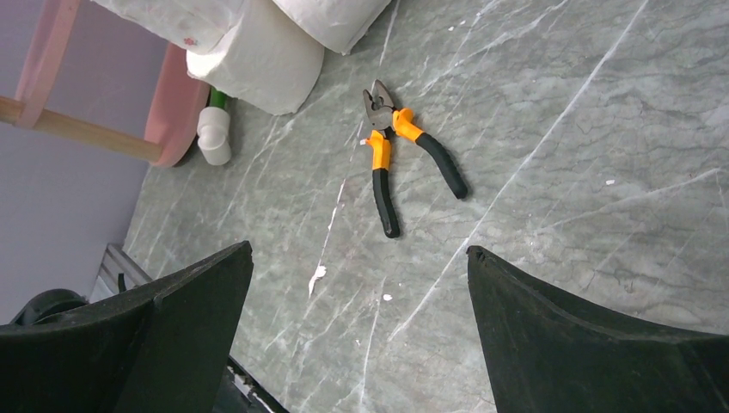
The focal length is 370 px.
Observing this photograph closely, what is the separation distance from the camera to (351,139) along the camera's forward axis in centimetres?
35.7

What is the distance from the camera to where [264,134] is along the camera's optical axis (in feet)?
1.49

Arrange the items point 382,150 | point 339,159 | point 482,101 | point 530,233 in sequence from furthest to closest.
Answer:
1. point 339,159
2. point 382,150
3. point 482,101
4. point 530,233

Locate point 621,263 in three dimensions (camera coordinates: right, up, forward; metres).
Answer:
(0.138, -0.032, 0.203)

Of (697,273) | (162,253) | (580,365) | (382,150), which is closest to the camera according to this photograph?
(580,365)

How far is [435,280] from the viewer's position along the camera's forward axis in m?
0.27

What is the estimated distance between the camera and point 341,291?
12.84 inches

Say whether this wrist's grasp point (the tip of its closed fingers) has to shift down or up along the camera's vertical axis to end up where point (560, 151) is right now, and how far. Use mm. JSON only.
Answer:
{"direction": "up", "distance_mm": 52}

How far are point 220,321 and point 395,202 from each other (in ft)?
0.67

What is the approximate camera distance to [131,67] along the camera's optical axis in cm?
67.5

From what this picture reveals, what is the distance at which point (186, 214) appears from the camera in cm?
54.2

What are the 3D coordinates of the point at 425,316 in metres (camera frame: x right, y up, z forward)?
(0.039, -0.081, 0.271)

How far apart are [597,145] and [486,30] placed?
0.422ft

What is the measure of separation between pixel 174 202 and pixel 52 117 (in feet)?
0.64

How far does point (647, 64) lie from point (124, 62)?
2.551ft

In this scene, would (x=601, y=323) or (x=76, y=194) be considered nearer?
(x=601, y=323)

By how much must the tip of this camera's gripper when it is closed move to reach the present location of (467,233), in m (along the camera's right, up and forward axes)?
(0.074, -0.002, 0.115)

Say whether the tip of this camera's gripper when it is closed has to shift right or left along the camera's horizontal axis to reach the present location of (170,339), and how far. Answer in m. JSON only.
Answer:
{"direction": "left", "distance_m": 0.043}

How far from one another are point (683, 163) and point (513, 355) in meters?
0.17

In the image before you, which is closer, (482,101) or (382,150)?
(482,101)

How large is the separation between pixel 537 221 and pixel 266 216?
28.6cm

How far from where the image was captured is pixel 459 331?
25.2 centimetres

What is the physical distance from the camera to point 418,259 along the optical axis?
0.932 feet

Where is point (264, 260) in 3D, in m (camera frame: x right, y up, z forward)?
(-0.116, -0.060, 0.403)

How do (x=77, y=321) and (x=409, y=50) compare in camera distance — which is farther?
(x=409, y=50)

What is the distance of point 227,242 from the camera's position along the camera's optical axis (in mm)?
456

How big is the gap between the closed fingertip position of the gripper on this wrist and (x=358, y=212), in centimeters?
18.4
